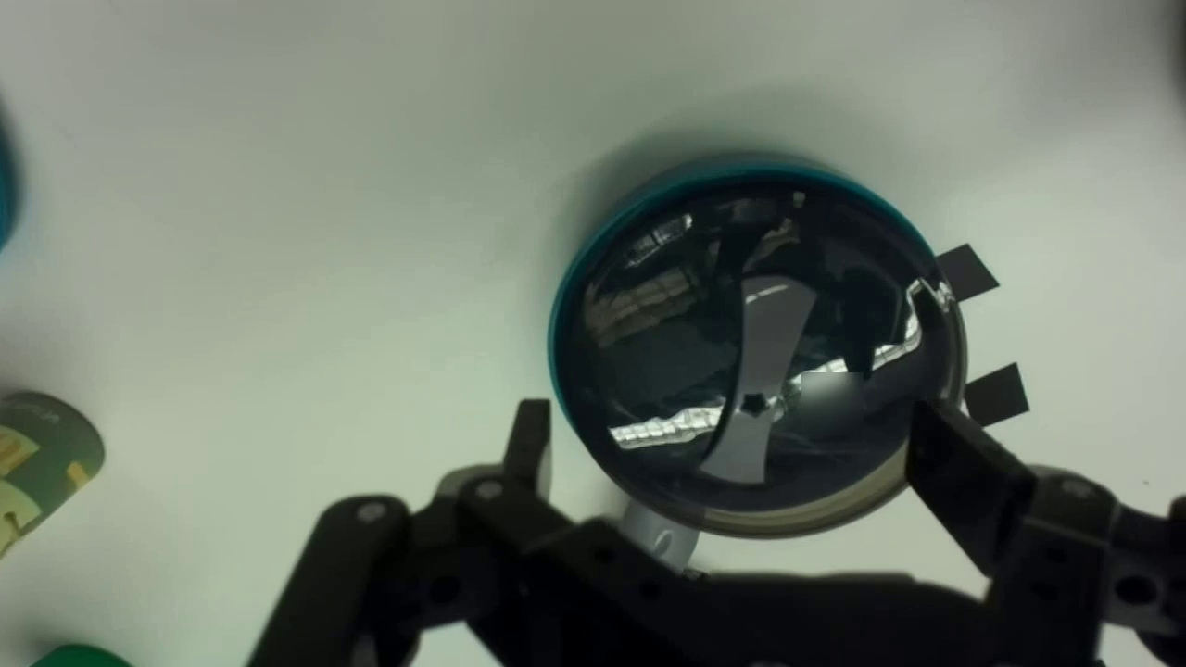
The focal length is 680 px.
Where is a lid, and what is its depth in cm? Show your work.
Pixel: (760, 327)
Opposite edges: (652, 506), (860, 187)
Span in pixels = sqrt((860 - 652)^2 + (506 - 187)^2) = 381 px
Actual span: about 11.0 cm
Distance from the camera = focal length * actual span / span in pixels = 680 * 11.0 / 381 = 19.6 cm
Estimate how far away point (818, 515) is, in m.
0.208
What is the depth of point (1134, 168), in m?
0.186
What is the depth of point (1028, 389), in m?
0.222
